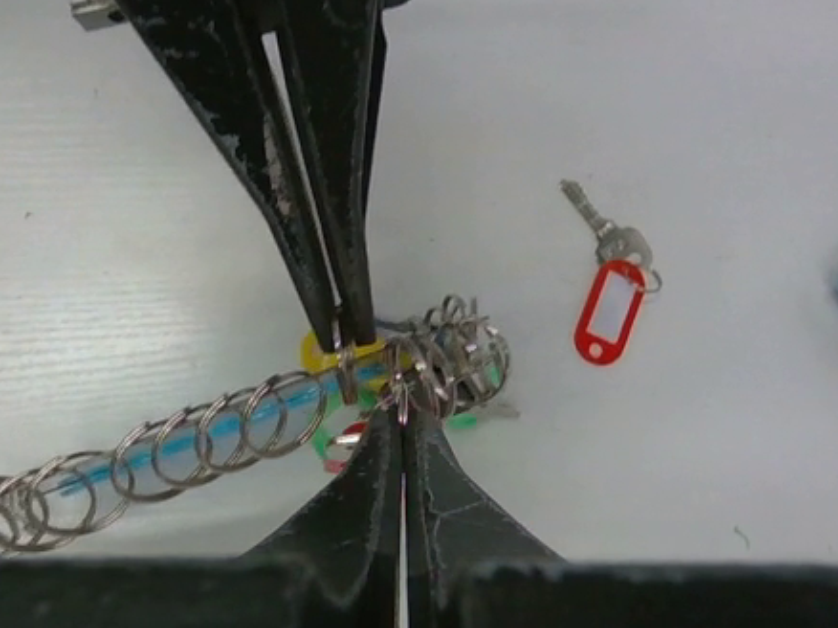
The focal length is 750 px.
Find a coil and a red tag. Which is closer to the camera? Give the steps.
Coil: at (442, 364), depth ≈ 17.3 cm
Red tag: at (617, 293), depth ≈ 32.0 cm
Compare the depths: 17.3 < 32.0
Answer: coil
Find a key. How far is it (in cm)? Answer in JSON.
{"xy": [626, 242], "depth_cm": 32.7}
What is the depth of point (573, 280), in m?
0.32
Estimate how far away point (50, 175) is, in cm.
29.0
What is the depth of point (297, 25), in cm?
12.0
